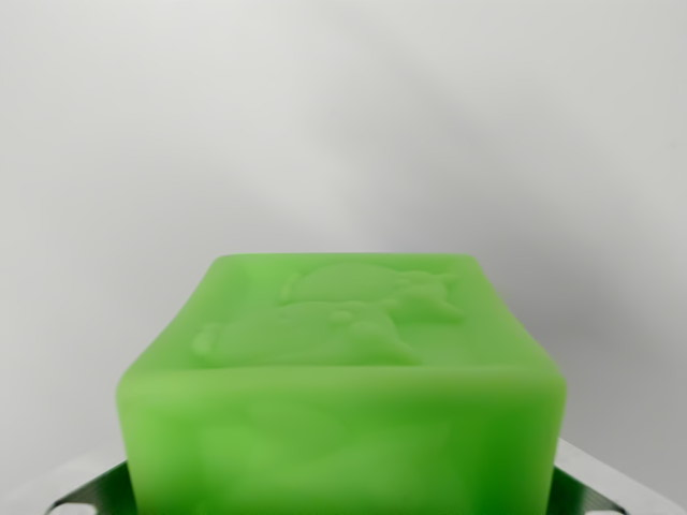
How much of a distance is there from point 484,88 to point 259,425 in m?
0.239

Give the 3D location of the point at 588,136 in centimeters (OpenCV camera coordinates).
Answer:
(12.0, -6.2, 27.6)

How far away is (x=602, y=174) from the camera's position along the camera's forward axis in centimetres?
28.1

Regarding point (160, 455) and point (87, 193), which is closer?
point (160, 455)

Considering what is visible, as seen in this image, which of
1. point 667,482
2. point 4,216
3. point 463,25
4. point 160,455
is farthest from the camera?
point 667,482

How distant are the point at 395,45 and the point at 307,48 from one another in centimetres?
4.3

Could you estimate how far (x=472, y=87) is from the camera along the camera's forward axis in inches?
10.61

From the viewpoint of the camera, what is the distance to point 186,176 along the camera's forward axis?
0.280 meters

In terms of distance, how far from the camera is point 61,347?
0.303 m

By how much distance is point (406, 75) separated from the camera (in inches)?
10.53

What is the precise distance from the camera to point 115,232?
28.7 cm

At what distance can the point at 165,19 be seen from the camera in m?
0.260

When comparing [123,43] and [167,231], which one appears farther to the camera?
[167,231]

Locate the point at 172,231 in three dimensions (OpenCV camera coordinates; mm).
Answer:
(-95, -15, 287)

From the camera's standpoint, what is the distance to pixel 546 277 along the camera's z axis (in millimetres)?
295

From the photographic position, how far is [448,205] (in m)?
0.284

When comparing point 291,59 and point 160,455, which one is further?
point 291,59

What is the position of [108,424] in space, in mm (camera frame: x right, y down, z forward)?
(-140, 95, 316)

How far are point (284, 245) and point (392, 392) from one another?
0.225m

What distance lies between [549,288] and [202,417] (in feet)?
0.853

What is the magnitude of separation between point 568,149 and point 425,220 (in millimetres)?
80

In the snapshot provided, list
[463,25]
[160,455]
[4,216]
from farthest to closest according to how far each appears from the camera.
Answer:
[4,216]
[463,25]
[160,455]

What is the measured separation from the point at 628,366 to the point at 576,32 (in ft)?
0.598
